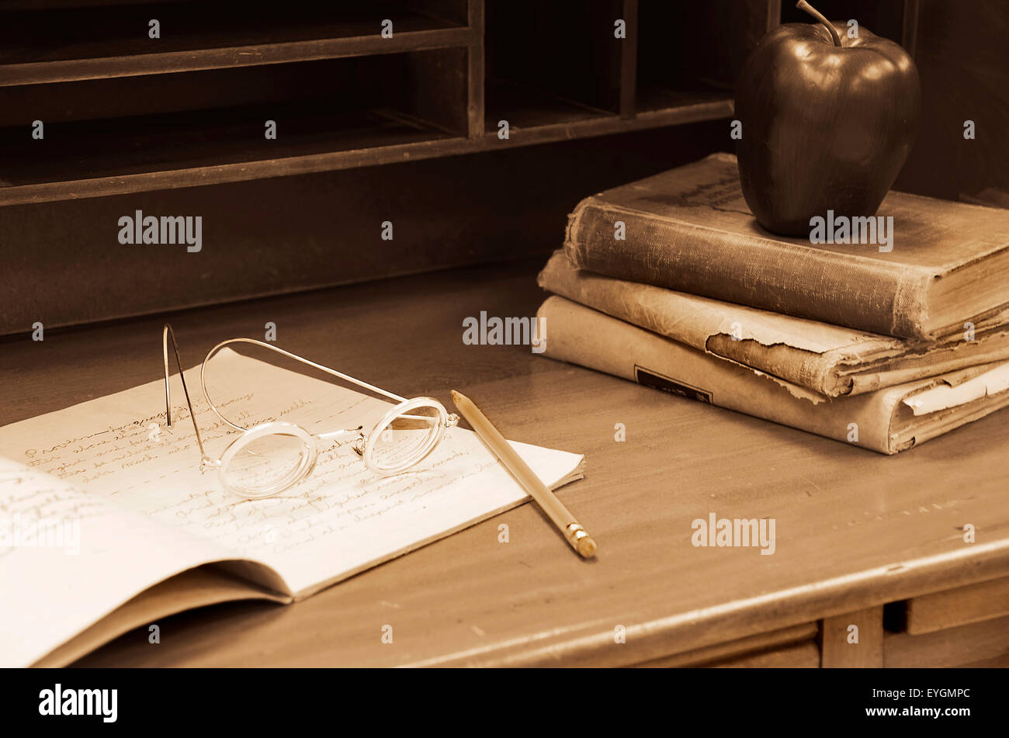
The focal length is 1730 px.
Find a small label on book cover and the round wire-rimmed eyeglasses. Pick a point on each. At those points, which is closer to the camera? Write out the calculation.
Small label on book cover: pixel (669, 385), depth ≈ 90.5 cm
Round wire-rimmed eyeglasses: pixel (299, 447), depth ≈ 82.0 cm
Compare the depths: 82.0 < 90.5
Answer: round wire-rimmed eyeglasses
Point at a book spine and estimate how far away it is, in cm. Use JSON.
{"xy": [749, 270], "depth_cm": 87.2}
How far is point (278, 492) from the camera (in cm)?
77.9
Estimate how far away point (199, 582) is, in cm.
70.1
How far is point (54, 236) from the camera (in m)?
1.027
